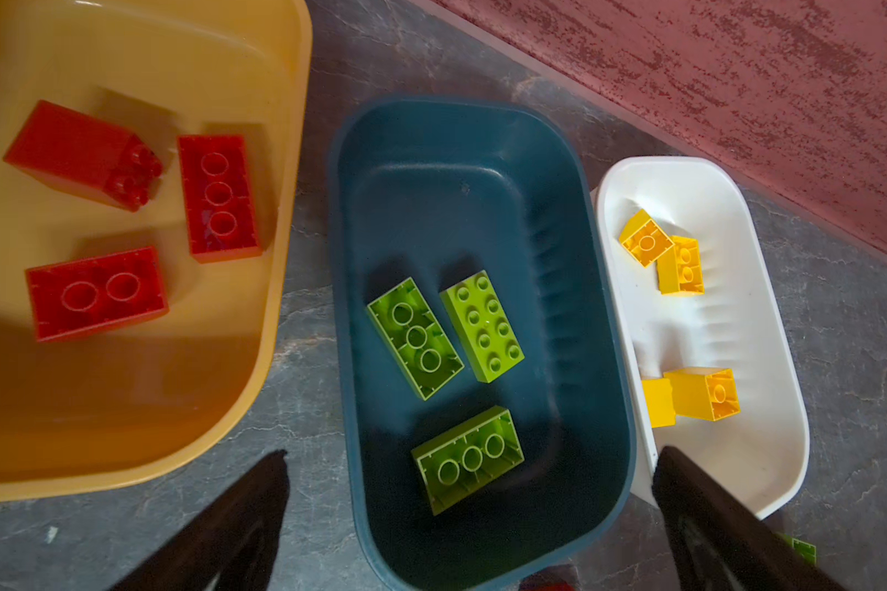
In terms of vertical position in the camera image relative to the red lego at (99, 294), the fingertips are further down.
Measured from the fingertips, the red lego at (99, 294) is 19.9 cm away.
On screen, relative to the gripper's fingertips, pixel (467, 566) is lower.
